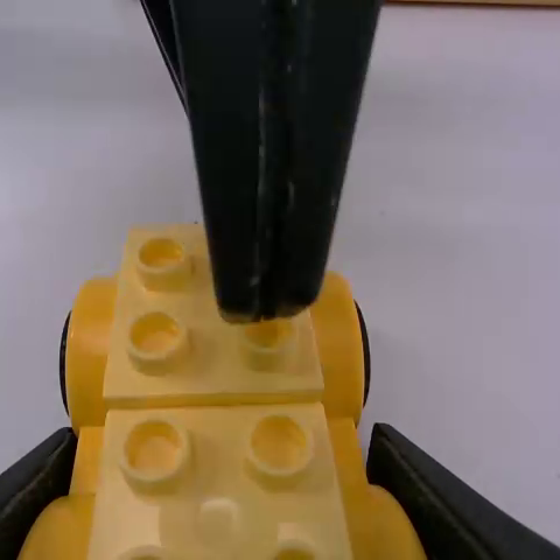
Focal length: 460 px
Question: Lateral shift needed to align the end effector with the yellow studded block at pixel <207, 483>, in mm?
Answer: 3mm to the left.

